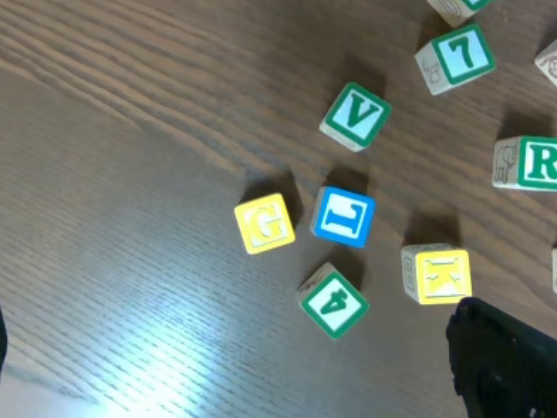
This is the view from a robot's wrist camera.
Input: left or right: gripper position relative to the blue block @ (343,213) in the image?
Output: left
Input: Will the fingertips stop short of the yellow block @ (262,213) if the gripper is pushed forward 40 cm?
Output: no
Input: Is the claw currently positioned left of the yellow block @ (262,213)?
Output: yes
